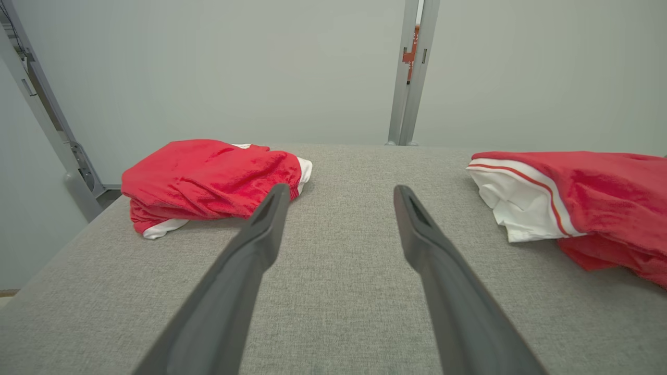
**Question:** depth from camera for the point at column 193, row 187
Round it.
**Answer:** roughly 25 centimetres

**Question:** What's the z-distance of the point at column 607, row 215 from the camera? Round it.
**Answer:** roughly 18 centimetres

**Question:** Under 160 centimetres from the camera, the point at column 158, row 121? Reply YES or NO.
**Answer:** YES

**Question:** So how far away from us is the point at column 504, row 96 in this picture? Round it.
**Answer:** roughly 71 centimetres

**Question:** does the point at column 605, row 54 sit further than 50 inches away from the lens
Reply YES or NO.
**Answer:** NO

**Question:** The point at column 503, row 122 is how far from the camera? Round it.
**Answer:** roughly 75 centimetres

